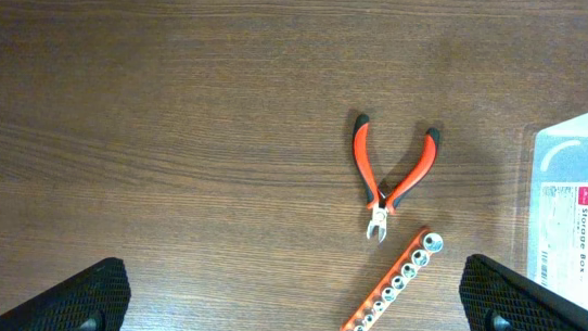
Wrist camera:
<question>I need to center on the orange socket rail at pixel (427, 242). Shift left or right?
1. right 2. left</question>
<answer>1</answer>
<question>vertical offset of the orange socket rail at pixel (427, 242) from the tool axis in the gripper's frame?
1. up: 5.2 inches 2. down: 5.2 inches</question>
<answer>2</answer>
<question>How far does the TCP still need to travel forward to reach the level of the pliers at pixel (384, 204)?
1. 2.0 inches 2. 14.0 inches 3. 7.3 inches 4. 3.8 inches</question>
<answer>3</answer>
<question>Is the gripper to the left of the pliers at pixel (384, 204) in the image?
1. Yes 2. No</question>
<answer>1</answer>
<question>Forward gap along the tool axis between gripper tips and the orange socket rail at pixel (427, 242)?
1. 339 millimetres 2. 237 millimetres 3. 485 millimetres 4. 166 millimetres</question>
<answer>4</answer>
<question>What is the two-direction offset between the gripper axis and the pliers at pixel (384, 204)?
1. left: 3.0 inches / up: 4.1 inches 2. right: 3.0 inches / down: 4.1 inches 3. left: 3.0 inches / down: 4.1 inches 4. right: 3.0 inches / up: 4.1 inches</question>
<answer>2</answer>
